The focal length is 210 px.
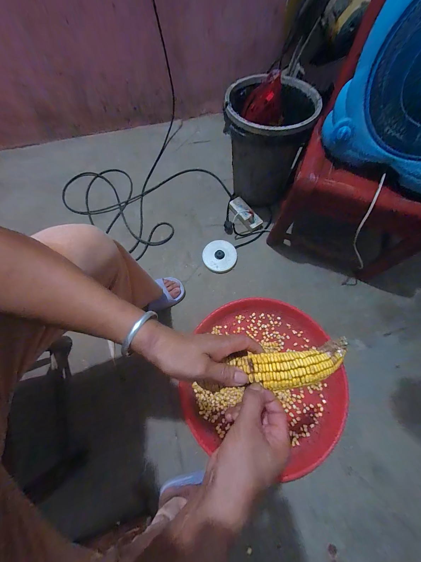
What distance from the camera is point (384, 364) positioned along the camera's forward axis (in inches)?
26.22

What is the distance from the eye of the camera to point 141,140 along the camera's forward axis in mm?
1003

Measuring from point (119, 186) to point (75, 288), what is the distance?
0.92 metres

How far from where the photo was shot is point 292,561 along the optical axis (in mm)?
528

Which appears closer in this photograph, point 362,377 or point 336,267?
point 362,377

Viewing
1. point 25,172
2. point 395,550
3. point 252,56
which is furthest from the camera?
point 252,56

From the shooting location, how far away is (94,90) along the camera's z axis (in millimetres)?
871

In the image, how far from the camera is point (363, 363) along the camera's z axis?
0.67 metres

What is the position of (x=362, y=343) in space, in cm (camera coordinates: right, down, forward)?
(49.8, 20.6, 69.4)

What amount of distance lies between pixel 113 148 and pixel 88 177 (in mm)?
174

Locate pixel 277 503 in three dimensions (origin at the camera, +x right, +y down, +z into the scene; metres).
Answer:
(0.183, 0.605, 0.577)

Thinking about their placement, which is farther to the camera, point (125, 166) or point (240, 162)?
point (125, 166)

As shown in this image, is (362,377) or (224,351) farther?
(362,377)

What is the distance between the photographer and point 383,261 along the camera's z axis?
2.151 feet

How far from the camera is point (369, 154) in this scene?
0.51 meters

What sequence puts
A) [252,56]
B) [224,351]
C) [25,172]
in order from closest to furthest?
[224,351] < [25,172] < [252,56]

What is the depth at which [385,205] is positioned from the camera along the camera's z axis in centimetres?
53.0

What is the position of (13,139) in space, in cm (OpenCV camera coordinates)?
(-89.0, -63.9, 95.5)

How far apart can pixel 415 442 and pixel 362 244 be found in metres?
0.61

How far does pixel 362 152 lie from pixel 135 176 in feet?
2.79

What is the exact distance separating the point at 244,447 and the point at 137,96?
1.26 meters

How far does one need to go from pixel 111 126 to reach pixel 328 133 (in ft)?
3.31

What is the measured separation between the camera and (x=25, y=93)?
33.45 inches
